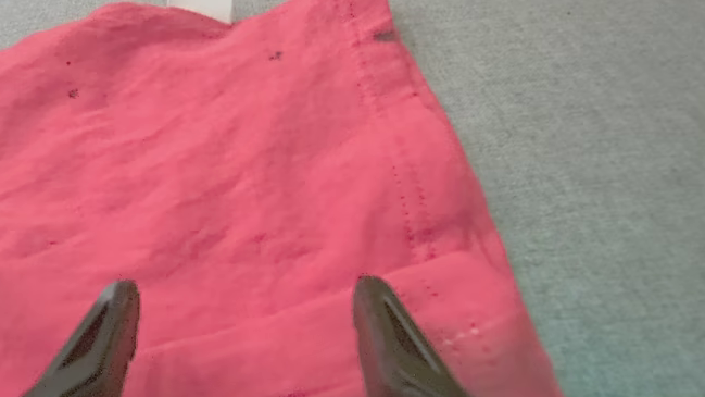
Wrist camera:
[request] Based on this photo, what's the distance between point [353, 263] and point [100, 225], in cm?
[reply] I get 6.6 cm.
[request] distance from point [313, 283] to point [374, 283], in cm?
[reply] 2.6 cm
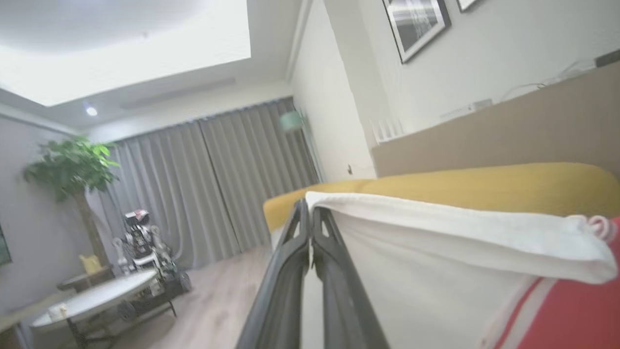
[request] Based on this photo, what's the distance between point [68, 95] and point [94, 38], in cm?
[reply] I get 92.9 cm.
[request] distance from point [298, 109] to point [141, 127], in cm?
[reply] 228.4 cm
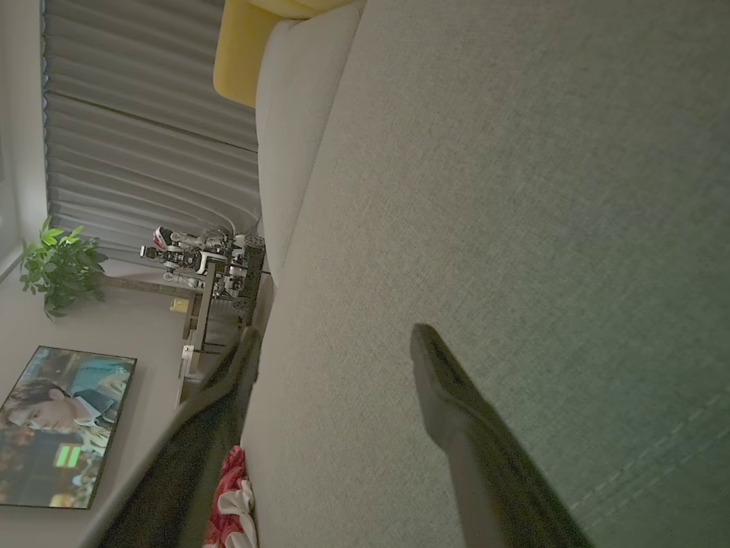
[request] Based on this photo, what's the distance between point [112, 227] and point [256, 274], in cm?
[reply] I get 204.5 cm.
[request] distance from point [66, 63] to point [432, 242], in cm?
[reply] 422.1 cm
